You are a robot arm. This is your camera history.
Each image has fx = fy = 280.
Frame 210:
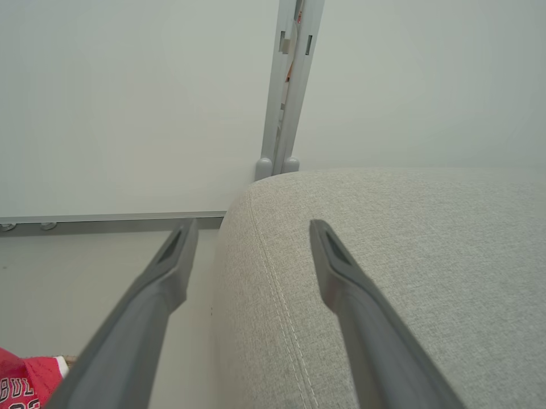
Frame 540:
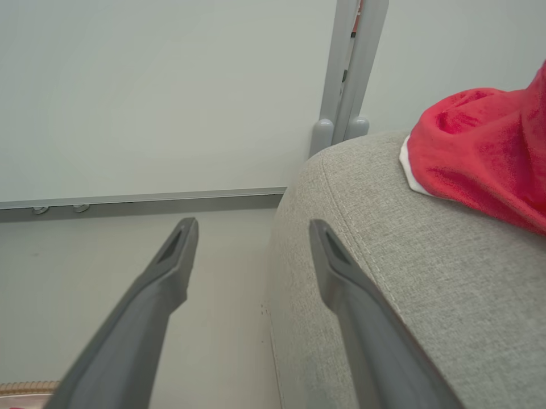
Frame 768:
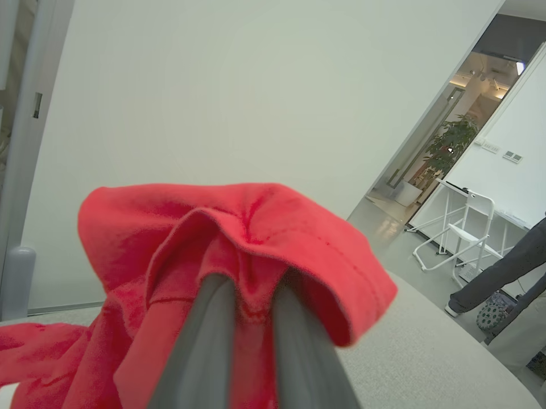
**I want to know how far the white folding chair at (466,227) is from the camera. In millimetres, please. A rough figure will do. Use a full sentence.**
From the lens, the white folding chair at (466,227) is about 2835 mm away.

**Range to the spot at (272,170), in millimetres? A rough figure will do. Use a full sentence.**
The spot at (272,170) lies at roughly 684 mm from the camera.

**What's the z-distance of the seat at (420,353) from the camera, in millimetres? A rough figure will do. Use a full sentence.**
Looking through the camera, the seat at (420,353) is about 534 mm away.

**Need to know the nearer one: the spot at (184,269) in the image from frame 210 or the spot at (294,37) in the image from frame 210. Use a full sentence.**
When the spot at (184,269) in the image from frame 210 and the spot at (294,37) in the image from frame 210 are compared by distance to the camera, the closer is the spot at (184,269) in the image from frame 210.

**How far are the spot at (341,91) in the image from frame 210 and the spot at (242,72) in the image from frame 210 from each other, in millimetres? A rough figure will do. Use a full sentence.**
As the crow flies, the spot at (341,91) in the image from frame 210 to the spot at (242,72) in the image from frame 210 is 225 mm.

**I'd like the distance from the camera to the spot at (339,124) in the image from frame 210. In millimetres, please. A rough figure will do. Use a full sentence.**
The spot at (339,124) in the image from frame 210 is at a depth of 673 mm.

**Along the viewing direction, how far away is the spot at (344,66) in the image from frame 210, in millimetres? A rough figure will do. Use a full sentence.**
The spot at (344,66) in the image from frame 210 sits 597 mm from the camera.

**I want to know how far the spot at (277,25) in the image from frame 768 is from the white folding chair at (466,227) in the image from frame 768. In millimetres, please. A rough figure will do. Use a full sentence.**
The spot at (277,25) in the image from frame 768 and the white folding chair at (466,227) in the image from frame 768 are 3034 mm apart.

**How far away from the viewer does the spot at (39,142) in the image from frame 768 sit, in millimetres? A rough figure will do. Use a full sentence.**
The spot at (39,142) in the image from frame 768 is at a depth of 363 mm.

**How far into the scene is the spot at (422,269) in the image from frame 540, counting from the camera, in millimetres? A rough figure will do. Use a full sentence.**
Seen from the camera, the spot at (422,269) in the image from frame 540 lies at a depth of 165 mm.

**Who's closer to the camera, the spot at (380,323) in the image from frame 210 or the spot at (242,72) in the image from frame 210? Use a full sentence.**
The nearer to the camera, of the spot at (380,323) in the image from frame 210 and the spot at (242,72) in the image from frame 210, is the spot at (380,323) in the image from frame 210.

